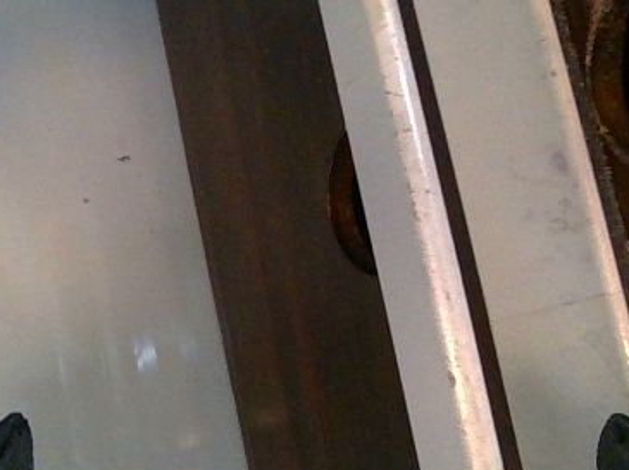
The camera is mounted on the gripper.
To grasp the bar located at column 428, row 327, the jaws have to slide right.
